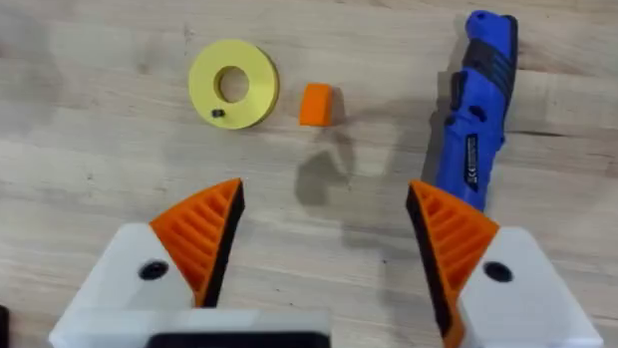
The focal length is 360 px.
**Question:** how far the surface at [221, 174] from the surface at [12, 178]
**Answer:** around 9.8 inches

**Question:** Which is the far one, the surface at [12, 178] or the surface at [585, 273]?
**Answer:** the surface at [12, 178]

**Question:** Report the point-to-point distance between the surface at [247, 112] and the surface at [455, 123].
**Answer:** around 7.8 inches

